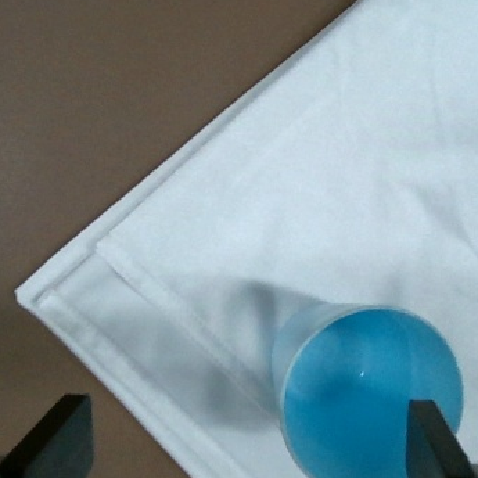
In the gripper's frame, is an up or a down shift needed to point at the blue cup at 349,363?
Shift down.
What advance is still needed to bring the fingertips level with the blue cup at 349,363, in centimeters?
Estimated 11.1 cm.
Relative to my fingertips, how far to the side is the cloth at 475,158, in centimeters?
I'd say 11.7 cm right.
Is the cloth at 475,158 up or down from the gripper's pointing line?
It's up in the gripper's frame.
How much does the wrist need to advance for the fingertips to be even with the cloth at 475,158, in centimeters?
14.4 cm ahead.
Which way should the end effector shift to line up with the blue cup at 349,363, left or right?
Right, I think.
